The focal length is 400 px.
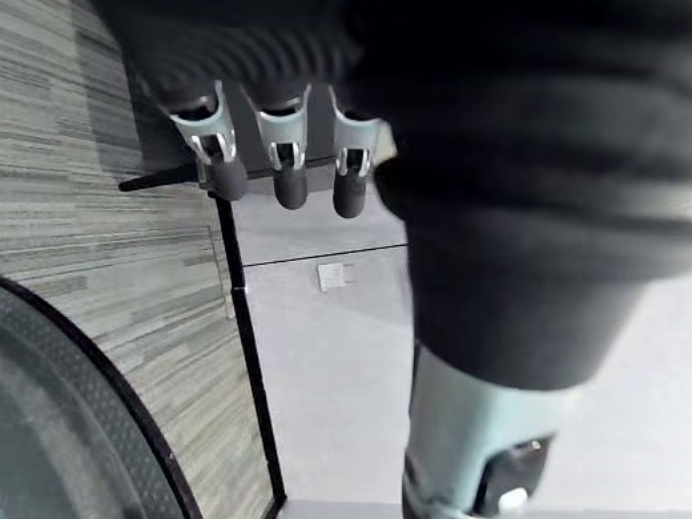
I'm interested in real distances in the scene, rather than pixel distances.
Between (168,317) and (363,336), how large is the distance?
591mm

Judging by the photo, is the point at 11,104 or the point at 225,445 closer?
the point at 11,104

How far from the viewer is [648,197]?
7.7 cm

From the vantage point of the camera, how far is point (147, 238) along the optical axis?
44.25 inches

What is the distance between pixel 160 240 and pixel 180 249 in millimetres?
103

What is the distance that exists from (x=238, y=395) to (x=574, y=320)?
1537mm

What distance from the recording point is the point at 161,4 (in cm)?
6.1

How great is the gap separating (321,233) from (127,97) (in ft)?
2.152

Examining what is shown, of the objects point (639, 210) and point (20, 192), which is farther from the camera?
point (20, 192)

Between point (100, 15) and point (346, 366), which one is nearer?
point (100, 15)

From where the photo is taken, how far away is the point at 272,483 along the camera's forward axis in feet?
4.863

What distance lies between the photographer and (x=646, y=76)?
65 mm

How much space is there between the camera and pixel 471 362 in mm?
98

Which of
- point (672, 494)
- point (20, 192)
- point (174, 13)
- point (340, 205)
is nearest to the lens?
point (174, 13)

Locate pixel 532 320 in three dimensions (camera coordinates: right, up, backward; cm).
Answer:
(4.0, -1.3, -8.8)

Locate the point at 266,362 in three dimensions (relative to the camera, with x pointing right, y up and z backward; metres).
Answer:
(-0.270, -0.348, -1.336)

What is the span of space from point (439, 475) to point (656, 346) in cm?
126.9

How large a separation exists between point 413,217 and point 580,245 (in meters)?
0.035

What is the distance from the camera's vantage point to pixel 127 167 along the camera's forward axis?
108.8cm

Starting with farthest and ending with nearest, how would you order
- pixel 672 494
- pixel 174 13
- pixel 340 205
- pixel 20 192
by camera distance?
1. pixel 672 494
2. pixel 20 192
3. pixel 340 205
4. pixel 174 13

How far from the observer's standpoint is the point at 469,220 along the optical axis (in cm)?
7.7

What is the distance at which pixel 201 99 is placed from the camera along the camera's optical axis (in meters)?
0.092

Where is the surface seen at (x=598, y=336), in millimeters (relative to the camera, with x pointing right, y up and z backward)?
(56, -17, -91)
